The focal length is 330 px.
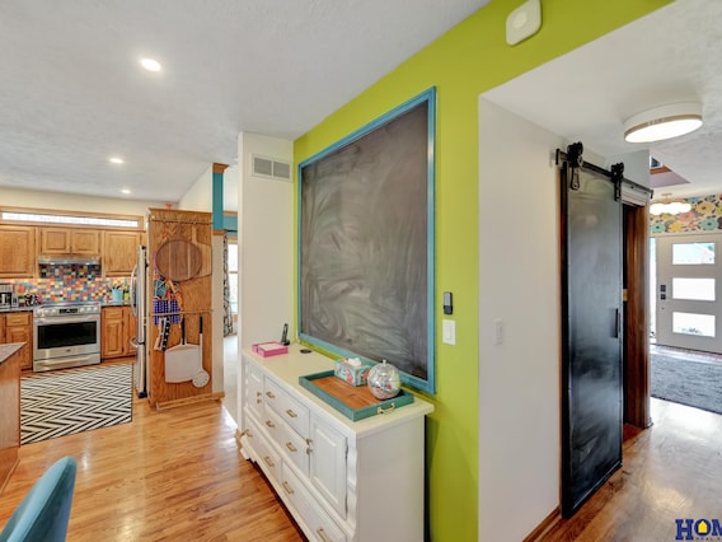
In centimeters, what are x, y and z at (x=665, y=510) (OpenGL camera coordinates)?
(192, -152, -218)

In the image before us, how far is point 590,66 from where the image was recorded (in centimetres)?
139

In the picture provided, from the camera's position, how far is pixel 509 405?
1.72m

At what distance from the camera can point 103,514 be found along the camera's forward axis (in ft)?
6.61

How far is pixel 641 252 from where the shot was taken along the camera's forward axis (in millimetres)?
3202

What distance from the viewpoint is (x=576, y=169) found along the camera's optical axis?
6.84 feet

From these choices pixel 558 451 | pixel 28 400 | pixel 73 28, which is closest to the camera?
pixel 73 28

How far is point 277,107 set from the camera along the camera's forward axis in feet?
7.96

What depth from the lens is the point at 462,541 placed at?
1620 millimetres

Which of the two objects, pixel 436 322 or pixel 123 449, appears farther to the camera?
pixel 123 449

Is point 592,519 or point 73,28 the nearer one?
point 73,28

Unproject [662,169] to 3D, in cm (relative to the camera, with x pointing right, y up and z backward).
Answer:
(385, 129, -440)

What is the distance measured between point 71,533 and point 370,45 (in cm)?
321

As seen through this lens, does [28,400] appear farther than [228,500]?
Yes

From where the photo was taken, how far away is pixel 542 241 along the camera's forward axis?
6.35 feet

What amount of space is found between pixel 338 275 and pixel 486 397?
1.29 meters

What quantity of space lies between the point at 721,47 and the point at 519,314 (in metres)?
1.31

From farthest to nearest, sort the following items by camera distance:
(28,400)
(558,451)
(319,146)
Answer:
(28,400), (319,146), (558,451)

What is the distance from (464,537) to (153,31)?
2914 millimetres

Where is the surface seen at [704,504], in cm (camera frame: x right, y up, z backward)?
(222, -151, -224)

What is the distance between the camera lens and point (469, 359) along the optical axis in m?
1.59

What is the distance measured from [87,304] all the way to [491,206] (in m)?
5.95

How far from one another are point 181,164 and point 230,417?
2914mm
